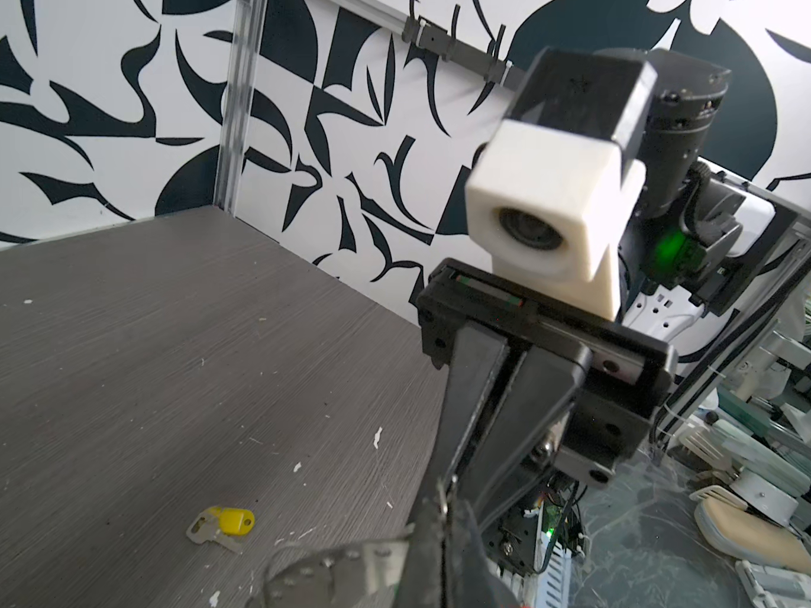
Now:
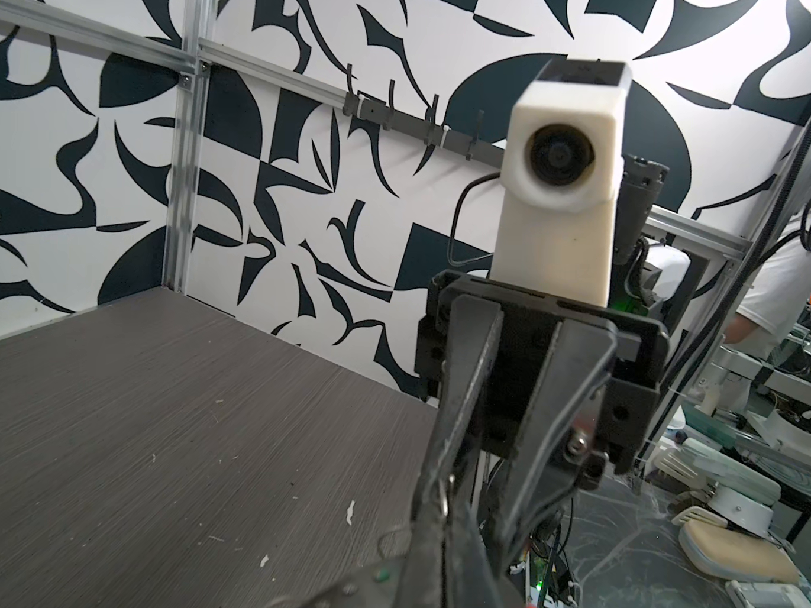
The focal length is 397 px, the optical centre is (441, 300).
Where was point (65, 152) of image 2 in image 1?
[129, 58]
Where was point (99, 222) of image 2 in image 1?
[158, 134]
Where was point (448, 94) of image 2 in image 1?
[515, 26]
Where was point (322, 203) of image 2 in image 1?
[371, 135]
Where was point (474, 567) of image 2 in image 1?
on the gripper
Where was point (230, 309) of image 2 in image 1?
[275, 234]
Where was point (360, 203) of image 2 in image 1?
[410, 139]
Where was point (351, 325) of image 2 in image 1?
[390, 264]
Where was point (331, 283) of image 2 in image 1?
[374, 220]
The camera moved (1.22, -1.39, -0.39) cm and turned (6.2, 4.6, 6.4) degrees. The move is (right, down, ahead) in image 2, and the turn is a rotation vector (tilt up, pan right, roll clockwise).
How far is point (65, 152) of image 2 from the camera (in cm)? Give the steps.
Same point in image 1: (129, 58)
Lens distortion: small, but non-square pixels can throw off triangulation
Depth by eye ≈ 59.9 cm
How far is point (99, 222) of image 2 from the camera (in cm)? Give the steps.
Same point in image 1: (158, 134)
Lens distortion: small, but non-square pixels can throw off triangulation
Depth by eye ≈ 68.3 cm
